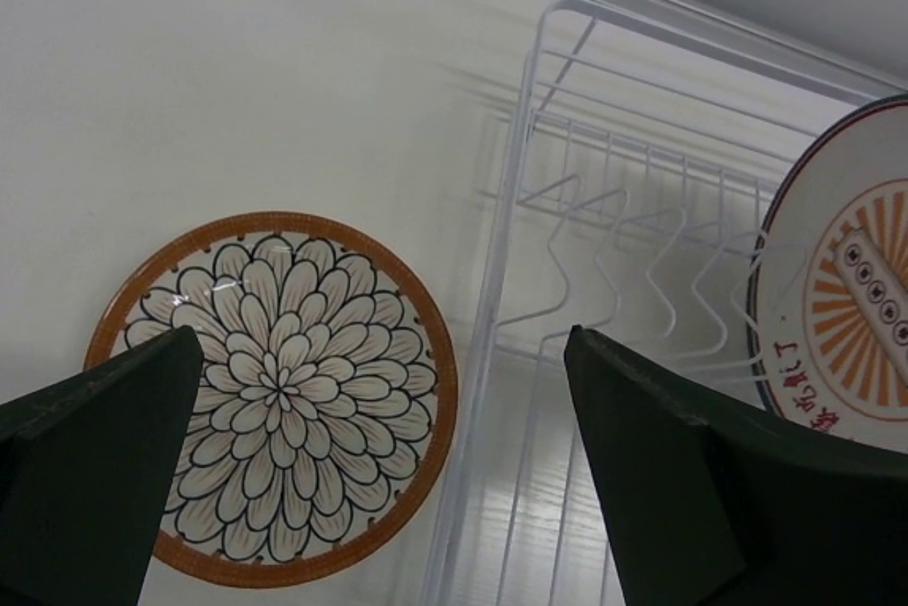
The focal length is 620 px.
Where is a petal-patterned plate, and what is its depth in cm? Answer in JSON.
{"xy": [322, 424], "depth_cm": 36.9}
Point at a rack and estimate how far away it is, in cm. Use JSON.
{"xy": [656, 138], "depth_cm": 48.2}
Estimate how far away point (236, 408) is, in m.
0.362
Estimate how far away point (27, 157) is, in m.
0.389
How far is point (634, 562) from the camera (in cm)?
10.5
